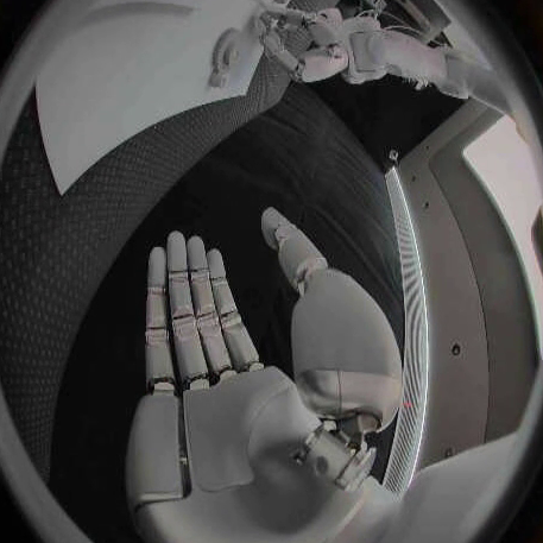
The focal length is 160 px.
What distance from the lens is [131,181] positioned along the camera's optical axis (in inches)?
5.93

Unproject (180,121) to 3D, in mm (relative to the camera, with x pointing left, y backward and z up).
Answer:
(135, -177, 183)

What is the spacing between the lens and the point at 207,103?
0.207m

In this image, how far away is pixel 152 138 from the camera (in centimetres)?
14.7

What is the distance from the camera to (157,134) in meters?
0.151

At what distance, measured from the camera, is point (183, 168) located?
0.888 ft

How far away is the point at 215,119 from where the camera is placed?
26.8 centimetres

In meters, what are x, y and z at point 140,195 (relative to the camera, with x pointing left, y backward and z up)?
(0.200, -0.186, 0.096)

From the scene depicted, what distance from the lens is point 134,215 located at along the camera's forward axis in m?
0.193

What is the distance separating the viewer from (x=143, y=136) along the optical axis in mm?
129

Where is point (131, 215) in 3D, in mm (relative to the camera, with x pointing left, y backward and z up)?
(216, -184, 71)

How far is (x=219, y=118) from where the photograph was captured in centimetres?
27.9
